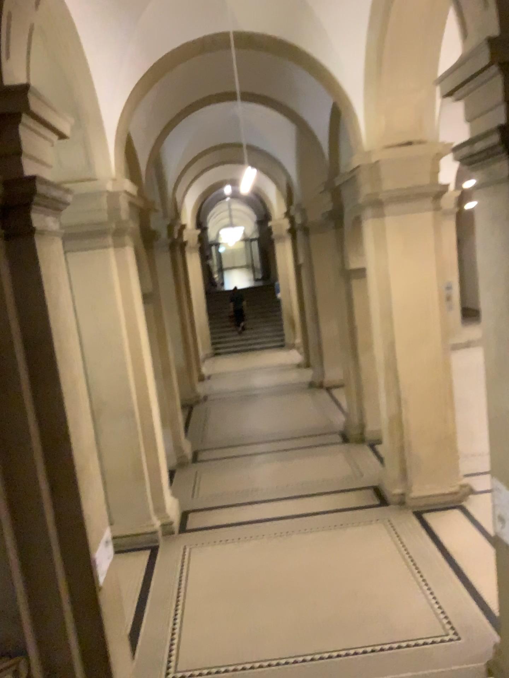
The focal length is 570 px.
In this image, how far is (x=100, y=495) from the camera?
4020mm

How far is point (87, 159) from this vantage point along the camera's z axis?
439cm

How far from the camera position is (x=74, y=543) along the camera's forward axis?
3709 millimetres

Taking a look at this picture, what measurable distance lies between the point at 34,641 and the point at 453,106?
4.43 m

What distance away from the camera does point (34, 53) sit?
11.8ft

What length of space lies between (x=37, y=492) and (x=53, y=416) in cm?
47

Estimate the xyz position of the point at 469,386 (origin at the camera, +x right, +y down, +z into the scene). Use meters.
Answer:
(1.67, 0.39, 4.44)

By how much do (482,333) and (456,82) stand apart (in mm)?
1706

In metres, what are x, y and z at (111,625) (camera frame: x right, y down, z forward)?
(-1.00, 2.00, 3.95)

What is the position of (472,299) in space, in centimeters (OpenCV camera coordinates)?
(157, -27, 414)

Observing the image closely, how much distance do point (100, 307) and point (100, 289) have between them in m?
0.15

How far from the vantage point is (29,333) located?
11.3 feet

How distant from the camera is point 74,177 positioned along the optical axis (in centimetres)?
416

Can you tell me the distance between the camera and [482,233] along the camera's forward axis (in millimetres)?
3854

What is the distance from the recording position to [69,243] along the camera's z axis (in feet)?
12.9

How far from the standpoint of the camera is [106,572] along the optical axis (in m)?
3.91
